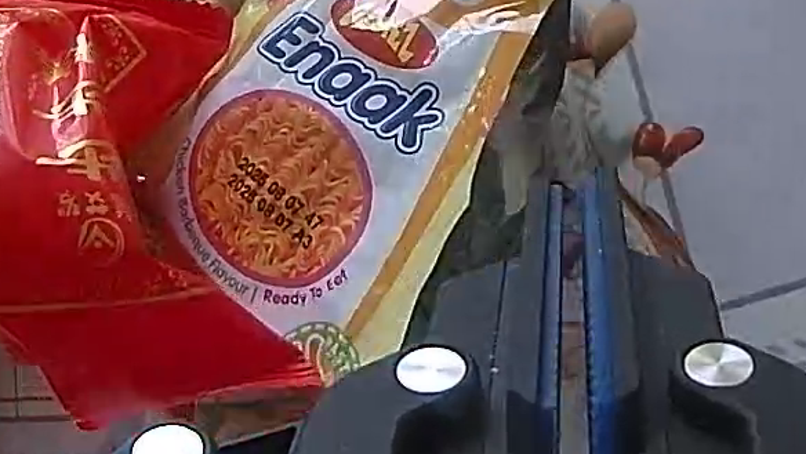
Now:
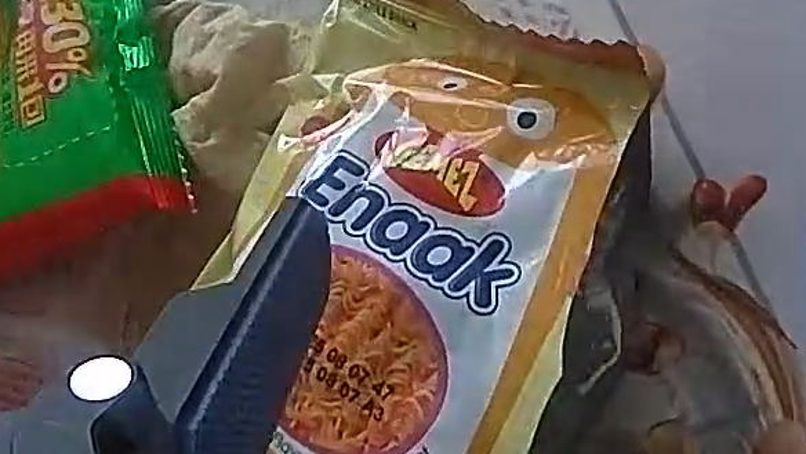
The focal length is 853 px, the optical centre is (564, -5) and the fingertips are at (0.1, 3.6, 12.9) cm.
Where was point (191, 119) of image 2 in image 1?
out of view
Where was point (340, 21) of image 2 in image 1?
out of view
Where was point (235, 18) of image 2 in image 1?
out of view
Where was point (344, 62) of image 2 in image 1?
out of view
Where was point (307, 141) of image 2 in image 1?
[273, 5]
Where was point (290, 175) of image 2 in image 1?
[255, 33]
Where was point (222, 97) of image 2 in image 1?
out of view
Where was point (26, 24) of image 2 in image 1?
out of view
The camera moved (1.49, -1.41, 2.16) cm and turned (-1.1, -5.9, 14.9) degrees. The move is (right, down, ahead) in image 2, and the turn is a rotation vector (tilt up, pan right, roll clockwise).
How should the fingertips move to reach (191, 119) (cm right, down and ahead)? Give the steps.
In image 1: out of view, so can't triangulate
Estimated depth ≈ 16.6 cm
Right of the camera ≈ -7.9 cm
Down from the camera ≈ 2.6 cm
From the fingertips = (right, down, depth) - fingertips = (-7.9, 2.6, 16.6) - (0.1, 3.6, 12.9) = (-8.0, -1.0, 3.7) cm
Between the fingers? no
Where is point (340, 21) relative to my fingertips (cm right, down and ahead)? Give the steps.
In image 1: out of view, so can't triangulate
Estimated depth ≈ 15.7 cm
Right of the camera = (x - centre x) × depth / focal length = (340 - 564) × 15.7 / 853 = -4.1 cm
Down from the camera = (y - centre y) × depth / focal length = (21 - (-5)) × 15.7 / 853 = 0.5 cm
From the fingertips = (right, down, depth) - fingertips = (-4.1, 0.5, 15.7) - (0.1, 3.6, 12.9) = (-4.2, -3.1, 2.8) cm
Between the fingers? no
